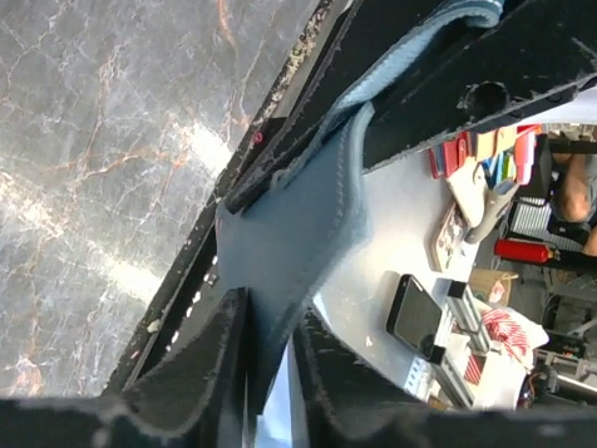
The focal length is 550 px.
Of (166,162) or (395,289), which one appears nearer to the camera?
(166,162)

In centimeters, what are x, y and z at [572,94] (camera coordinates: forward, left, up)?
(11.5, -5.7, 2.7)

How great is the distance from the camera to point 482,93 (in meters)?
0.121

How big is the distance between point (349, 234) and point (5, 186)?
23.6 cm

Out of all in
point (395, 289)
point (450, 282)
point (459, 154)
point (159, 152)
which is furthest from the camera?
point (450, 282)

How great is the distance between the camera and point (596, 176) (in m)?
3.618

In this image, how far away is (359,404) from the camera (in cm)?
7.3

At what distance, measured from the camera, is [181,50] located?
36.0cm

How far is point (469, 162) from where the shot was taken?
0.797 m

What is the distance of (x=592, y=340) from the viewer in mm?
4519

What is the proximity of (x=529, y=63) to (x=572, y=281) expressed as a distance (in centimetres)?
511.2

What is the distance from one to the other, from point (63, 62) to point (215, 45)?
0.123 m

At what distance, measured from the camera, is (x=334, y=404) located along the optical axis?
73mm

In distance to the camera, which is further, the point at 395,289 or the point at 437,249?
the point at 437,249

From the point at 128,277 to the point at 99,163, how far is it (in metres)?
0.077

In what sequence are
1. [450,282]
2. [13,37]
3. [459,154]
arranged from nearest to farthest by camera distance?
[13,37], [459,154], [450,282]

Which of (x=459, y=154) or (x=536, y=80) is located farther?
(x=459, y=154)

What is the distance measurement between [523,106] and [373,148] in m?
0.036

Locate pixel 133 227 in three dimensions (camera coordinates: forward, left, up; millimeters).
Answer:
(347, 107, -2)

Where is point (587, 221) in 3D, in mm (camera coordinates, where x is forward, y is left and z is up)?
(3711, -1933, 16)

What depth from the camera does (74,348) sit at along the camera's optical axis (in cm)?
32.2

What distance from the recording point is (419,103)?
0.128 m

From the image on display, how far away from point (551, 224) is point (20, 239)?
13.352 ft
